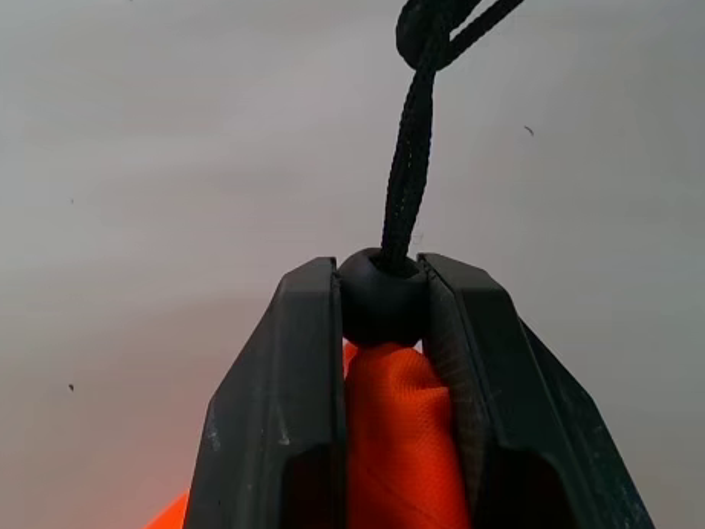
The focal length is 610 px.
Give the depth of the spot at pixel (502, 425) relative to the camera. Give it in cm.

6.4 cm.

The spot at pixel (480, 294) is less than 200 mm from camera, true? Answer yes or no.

Yes.

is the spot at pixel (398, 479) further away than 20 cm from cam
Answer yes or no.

No.

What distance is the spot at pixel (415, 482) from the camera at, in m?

0.070 m.

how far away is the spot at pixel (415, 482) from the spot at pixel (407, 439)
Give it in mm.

5 mm.

